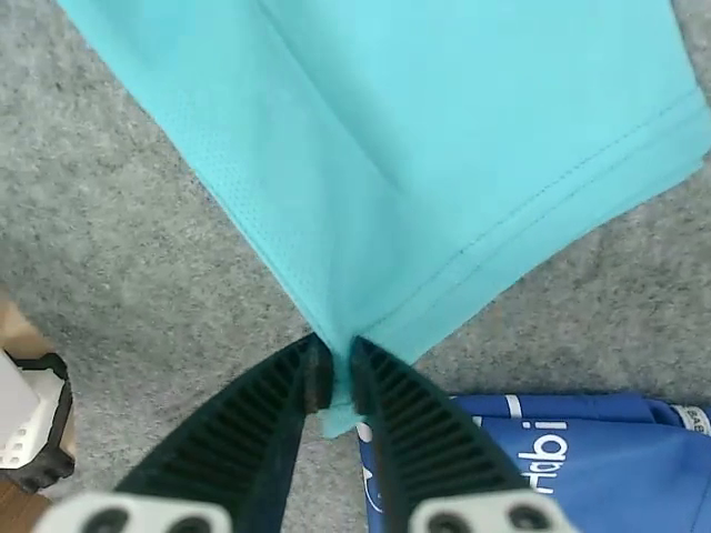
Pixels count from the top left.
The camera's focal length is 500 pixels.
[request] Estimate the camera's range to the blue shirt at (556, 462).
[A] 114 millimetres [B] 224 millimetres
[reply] B
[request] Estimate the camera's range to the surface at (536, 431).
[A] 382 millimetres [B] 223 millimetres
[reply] B
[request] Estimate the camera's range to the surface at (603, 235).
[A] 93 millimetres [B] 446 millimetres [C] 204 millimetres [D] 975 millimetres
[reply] C
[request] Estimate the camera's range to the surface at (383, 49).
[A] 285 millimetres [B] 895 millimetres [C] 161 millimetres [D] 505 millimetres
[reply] C
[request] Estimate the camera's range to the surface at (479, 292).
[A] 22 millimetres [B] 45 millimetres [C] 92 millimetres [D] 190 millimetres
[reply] D
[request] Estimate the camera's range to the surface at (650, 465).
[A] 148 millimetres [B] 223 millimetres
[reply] B
